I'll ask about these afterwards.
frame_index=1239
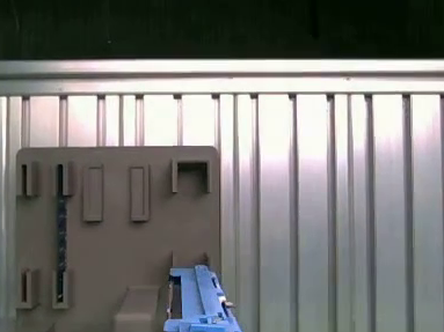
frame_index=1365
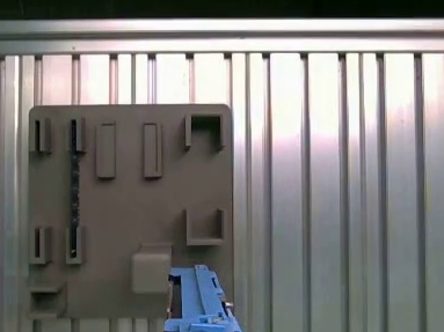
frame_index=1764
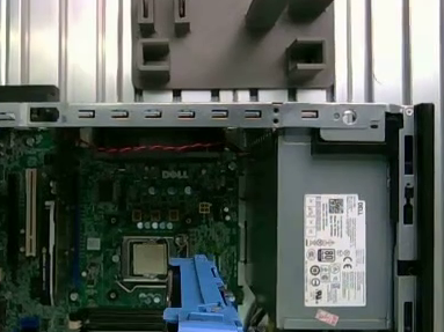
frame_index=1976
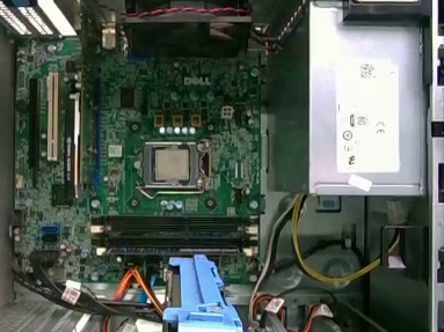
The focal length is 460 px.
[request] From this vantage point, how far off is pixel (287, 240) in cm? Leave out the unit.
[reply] 46.5
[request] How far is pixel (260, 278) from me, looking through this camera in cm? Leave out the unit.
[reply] 44.4
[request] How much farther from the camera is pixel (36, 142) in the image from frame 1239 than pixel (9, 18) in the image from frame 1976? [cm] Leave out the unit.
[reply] 7.6
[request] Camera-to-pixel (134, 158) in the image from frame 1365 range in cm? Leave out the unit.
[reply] 45.5
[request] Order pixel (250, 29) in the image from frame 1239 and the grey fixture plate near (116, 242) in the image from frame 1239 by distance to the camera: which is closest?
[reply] grey fixture plate near (116, 242) in the image from frame 1239
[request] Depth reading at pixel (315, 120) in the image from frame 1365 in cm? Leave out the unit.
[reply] 48.8
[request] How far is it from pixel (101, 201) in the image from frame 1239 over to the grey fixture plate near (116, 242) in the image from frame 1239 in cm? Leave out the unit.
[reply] 4.4
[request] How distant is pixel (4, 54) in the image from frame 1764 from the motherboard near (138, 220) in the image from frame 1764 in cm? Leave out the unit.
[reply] 22.2
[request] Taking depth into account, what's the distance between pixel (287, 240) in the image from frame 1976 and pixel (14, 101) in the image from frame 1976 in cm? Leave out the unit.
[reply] 30.4
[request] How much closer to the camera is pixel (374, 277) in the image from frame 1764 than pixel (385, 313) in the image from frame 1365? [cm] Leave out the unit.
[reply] 16.2
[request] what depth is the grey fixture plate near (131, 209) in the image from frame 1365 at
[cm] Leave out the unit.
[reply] 45.4
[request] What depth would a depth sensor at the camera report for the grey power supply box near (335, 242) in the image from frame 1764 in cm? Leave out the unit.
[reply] 32.4
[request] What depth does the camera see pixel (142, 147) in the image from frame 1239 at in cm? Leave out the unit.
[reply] 46.0
